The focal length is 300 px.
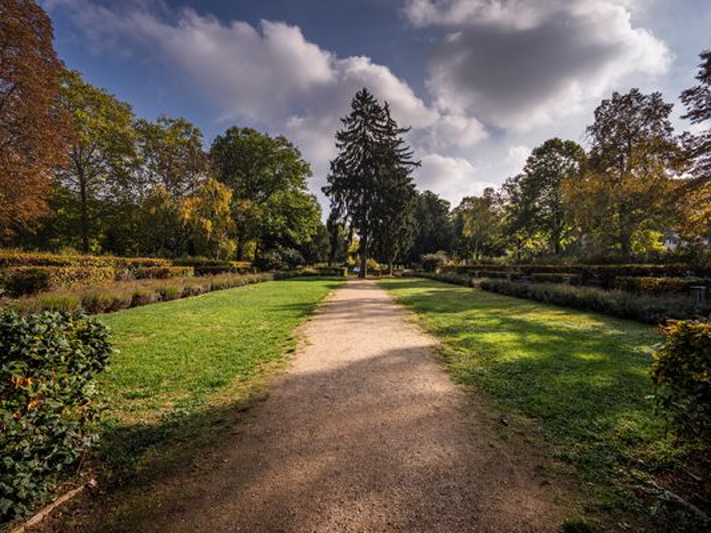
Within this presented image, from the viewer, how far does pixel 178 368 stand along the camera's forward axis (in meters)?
5.31

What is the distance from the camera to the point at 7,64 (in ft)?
45.3

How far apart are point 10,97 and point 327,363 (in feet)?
63.6

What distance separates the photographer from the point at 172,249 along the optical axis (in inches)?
1354

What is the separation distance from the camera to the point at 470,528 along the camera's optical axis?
6.88ft

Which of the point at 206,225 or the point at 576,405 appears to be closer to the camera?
the point at 576,405

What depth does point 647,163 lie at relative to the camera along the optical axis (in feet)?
67.8

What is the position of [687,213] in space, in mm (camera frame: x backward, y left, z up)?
(-17314, -19561, 3109)

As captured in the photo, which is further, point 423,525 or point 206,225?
point 206,225

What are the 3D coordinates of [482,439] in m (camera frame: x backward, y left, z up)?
(-3.23, -1.36, -1.86)

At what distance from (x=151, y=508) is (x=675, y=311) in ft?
40.3

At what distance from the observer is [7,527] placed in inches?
82.8

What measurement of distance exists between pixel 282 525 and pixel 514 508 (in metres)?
1.73

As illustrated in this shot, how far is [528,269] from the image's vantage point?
22.7m

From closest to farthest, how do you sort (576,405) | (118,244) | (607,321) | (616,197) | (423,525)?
(423,525)
(576,405)
(607,321)
(616,197)
(118,244)

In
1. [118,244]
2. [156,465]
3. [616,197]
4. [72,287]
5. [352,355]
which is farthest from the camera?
[118,244]

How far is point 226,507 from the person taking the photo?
2353mm

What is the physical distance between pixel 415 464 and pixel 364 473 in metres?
0.49

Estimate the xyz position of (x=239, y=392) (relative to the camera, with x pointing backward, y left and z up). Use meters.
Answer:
(-4.48, 1.69, -1.84)

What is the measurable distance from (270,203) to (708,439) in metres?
36.3

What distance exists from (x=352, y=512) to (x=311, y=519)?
1.00 feet

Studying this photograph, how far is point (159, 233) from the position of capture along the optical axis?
30.5 m

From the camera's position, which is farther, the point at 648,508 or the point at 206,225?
the point at 206,225
